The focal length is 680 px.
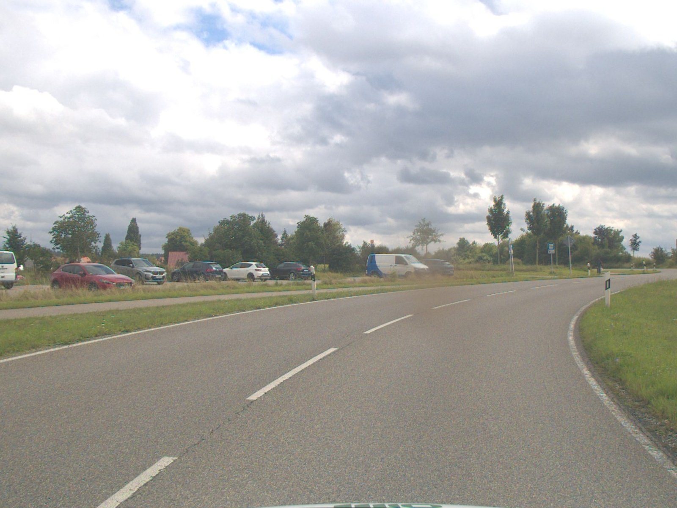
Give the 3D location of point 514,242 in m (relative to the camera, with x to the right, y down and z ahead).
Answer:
(17.67, -1.08, 68.19)

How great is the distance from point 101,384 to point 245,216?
52187 millimetres

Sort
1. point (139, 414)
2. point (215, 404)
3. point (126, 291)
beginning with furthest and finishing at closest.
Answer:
point (126, 291) → point (215, 404) → point (139, 414)

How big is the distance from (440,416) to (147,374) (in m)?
3.70

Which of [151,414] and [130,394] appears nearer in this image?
[151,414]

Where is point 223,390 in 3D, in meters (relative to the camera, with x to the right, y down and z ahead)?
(-1.26, 1.42, 7.55)

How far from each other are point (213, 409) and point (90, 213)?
1644 inches

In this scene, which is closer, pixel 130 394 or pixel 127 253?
pixel 130 394

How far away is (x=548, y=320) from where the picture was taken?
51.4 ft

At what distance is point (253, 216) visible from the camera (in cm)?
5988

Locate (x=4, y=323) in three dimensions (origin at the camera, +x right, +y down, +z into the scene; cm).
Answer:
(-702, 139, 1452)

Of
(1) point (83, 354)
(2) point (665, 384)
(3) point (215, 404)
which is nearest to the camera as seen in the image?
(3) point (215, 404)

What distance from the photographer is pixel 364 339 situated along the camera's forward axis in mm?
11951

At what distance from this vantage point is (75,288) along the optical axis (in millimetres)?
25447

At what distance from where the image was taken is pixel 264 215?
7162 cm

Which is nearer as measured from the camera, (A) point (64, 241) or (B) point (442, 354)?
(B) point (442, 354)

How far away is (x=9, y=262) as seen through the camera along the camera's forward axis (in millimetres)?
36559

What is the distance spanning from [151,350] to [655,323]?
10942 mm

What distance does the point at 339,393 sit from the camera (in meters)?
7.40

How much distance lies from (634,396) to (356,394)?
10.5ft

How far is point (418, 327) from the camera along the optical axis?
13.8 m

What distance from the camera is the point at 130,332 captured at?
1198 cm

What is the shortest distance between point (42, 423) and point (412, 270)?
4236 centimetres
